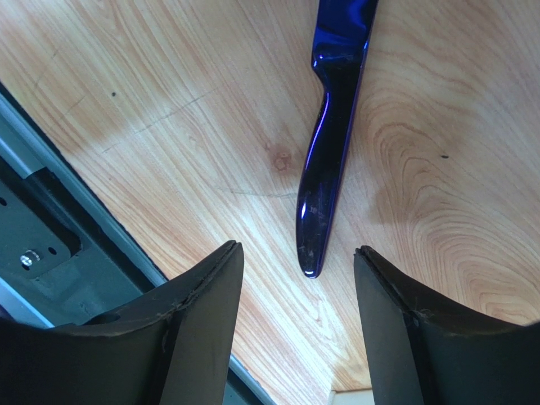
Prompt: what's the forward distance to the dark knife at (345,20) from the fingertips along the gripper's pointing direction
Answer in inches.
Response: 1.7 in ahead.

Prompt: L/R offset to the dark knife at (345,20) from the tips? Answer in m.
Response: 0.016 m right, approximately.

